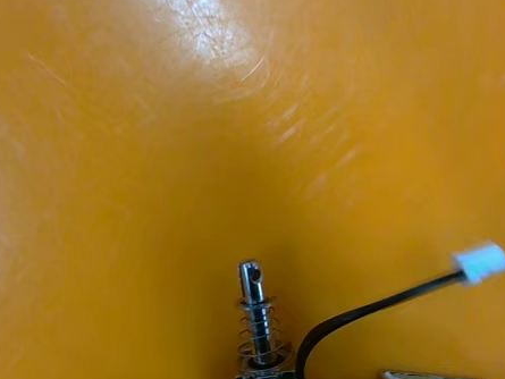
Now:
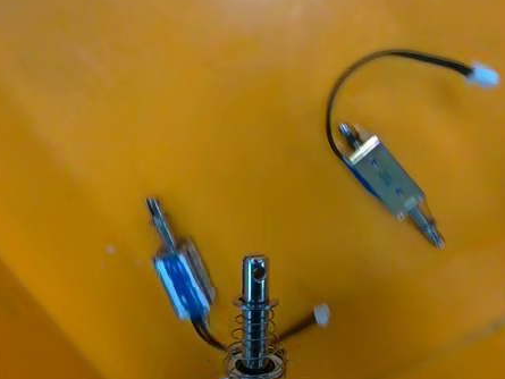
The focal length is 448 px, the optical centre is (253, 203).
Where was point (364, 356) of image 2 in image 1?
out of view
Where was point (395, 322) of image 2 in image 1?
out of view
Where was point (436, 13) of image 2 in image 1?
out of view
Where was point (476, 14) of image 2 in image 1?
out of view
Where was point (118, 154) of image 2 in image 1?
out of view
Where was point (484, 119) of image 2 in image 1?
out of view
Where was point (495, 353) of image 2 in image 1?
out of view
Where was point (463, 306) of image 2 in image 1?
out of view
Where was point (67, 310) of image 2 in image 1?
out of view
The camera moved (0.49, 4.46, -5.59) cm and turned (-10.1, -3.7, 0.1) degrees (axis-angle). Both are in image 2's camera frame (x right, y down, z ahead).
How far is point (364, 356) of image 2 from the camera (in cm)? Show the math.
In image 1: out of view, so can't triangulate
Depth ≈ 20.4 cm
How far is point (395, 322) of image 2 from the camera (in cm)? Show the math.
In image 1: out of view, so can't triangulate
Depth ≈ 19.8 cm
